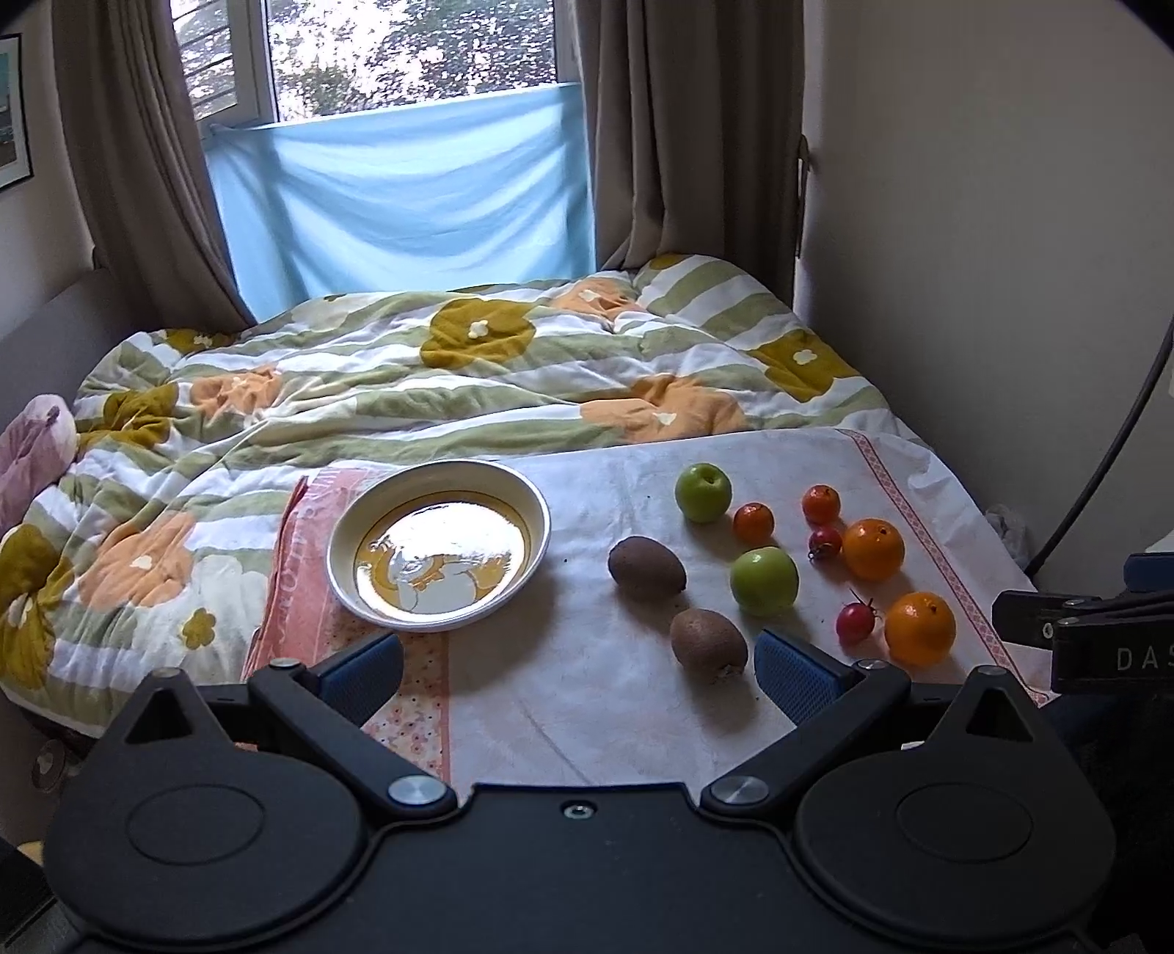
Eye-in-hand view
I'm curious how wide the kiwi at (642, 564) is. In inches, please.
2.4in
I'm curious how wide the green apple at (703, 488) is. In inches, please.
2.1in
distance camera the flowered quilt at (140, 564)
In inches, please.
28.6in
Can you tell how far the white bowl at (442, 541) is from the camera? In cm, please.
48.9cm
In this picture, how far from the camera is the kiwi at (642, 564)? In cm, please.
42.7cm
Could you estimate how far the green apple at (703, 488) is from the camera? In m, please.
0.476m
